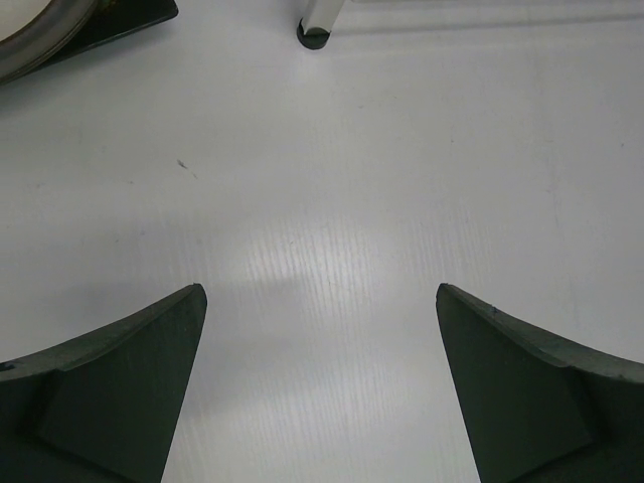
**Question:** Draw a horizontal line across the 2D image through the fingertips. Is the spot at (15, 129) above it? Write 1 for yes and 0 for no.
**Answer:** 1.

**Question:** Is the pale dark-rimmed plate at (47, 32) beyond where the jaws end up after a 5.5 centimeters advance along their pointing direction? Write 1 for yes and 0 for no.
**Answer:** 1

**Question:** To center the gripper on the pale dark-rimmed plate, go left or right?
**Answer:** My answer: left.

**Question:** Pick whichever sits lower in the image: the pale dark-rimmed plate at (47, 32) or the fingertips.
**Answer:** The fingertips are lower in the image.

